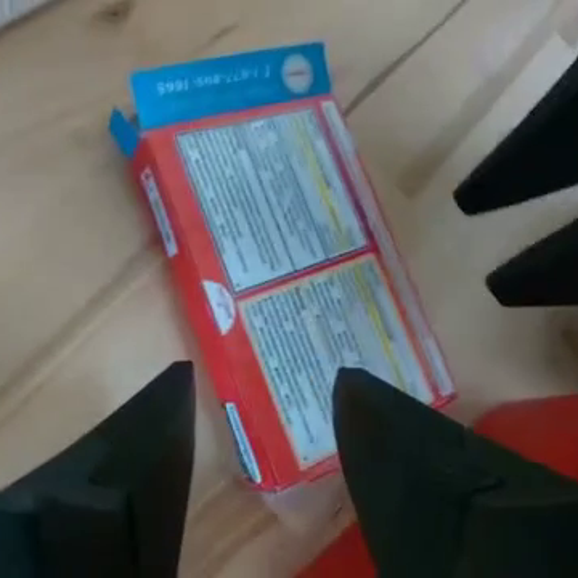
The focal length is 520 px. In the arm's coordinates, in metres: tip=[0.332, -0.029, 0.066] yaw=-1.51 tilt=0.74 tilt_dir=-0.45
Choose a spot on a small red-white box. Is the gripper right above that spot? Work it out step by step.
Small red-white box: pixel (286, 256)
Going straight down, the gripper lands at: (169, 406)
Offset right in the image: about 0.027 m
Offset up in the image: about 0.045 m
Image right, in the arm's axes = (cos(yaw), sin(yaw)) = (cos(-1.51), sin(-1.51)) = (0.061, -0.998)
Image up, in the arm's axes = (-sin(yaw), cos(yaw)) = (0.998, 0.061)
Move = offset right * image right + offset up * image up = 0.027 * (0.061, -0.998) + 0.045 * (0.998, 0.061) = (0.047, -0.024) m
Goal = tip + move = (0.332, -0.029) + (0.047, -0.024) = (0.379, -0.053) m
Distance to move = sqrt(0.047^2 + (-0.024)^2) = 0.053 m
Lined up (within 0.02 m)? 0.053 >= 0.02, so no
